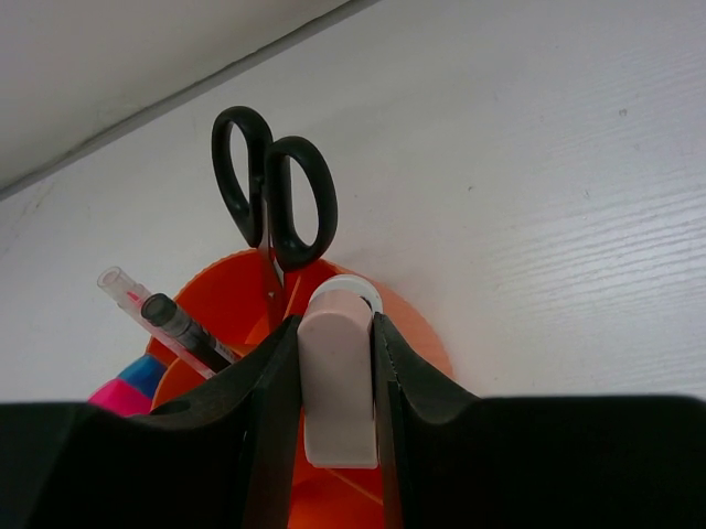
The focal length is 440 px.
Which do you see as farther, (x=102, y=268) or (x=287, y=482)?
(x=102, y=268)

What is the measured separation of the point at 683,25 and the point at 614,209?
0.101 meters

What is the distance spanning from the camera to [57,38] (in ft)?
1.121

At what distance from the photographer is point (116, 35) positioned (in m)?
0.346

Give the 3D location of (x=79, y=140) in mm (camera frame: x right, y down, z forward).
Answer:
(-299, -138, 468)

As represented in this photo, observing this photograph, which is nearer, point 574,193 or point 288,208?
point 288,208

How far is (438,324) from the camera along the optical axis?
24.8 centimetres

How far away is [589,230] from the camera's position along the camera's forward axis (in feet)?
0.728

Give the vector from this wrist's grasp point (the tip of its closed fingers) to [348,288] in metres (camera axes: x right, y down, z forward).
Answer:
(0.003, -0.012, 0.004)

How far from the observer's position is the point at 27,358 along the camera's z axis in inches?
16.82

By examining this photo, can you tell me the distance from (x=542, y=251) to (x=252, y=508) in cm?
20.4

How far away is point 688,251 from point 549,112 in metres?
0.101

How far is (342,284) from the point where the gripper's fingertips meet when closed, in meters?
0.014

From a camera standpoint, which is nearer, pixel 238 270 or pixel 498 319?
pixel 238 270

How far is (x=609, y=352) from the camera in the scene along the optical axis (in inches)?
8.19

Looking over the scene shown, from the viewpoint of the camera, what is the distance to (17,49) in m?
0.347

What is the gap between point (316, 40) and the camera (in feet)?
1.092

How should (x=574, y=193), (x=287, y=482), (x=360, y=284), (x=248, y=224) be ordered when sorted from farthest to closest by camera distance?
(x=574, y=193) > (x=248, y=224) > (x=360, y=284) > (x=287, y=482)

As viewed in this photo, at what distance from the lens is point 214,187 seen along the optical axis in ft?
1.153

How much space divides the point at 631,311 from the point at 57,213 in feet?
1.681

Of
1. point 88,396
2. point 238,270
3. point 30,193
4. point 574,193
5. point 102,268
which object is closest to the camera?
point 238,270

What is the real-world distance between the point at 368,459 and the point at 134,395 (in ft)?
0.366

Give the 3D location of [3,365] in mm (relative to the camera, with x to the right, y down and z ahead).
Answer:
(-362, 101, 444)

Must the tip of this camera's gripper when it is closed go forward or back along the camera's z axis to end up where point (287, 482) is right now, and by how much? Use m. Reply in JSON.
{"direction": "back", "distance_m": 0.048}

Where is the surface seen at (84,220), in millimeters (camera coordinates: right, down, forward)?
(-268, -46, 427)

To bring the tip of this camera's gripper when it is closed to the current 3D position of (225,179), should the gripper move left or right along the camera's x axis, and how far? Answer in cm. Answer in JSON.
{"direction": "left", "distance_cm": 4.8}

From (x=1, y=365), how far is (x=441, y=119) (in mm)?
494
